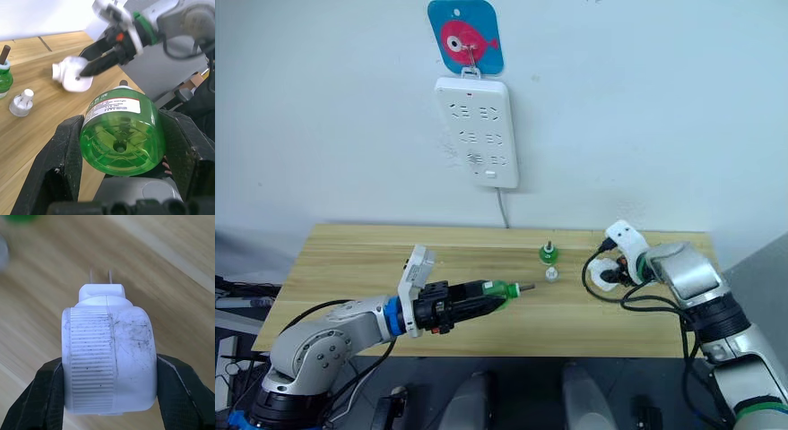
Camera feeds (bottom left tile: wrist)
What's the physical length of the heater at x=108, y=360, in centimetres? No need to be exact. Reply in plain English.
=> In the real world, the longest dimension of the heater at x=108, y=360 is about 7 cm.
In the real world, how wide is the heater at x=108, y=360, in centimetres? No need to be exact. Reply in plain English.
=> The width of the heater at x=108, y=360 is 4 cm.
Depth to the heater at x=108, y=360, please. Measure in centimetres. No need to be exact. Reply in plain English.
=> From the lens, the heater at x=108, y=360 is about 9 cm away.
